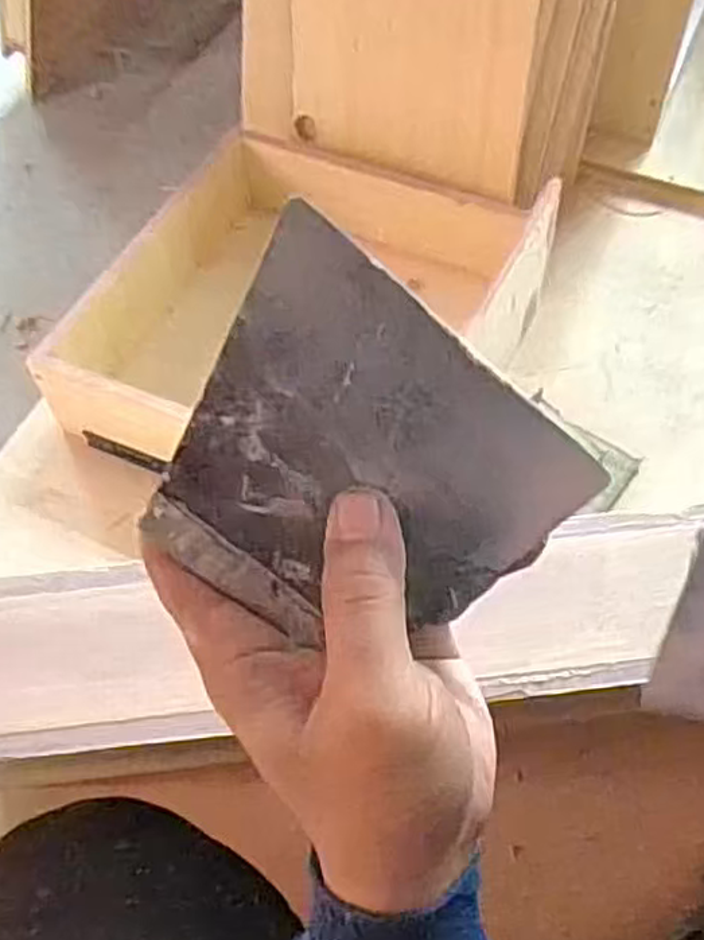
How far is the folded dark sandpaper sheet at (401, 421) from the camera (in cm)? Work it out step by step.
Edges: (280, 212), (598, 495)
Actual size ~ 12.2 cm
Apparent size = sqrt((598 - 280)**2 + (495 - 212)**2) = 426 px
Focal length ~ 870 px
Distance = focal length * actual size / apparent size = 870 * 12.2 / 426 = 24.9 cm
